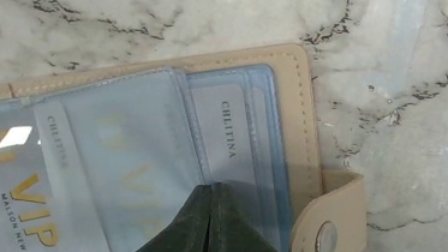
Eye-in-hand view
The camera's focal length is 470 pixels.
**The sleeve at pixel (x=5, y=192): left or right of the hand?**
left

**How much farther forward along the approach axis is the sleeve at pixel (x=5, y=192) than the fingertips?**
1.1 cm

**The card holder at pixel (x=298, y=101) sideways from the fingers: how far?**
right: 2.6 cm

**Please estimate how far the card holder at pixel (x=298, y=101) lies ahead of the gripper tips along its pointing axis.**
2.2 cm

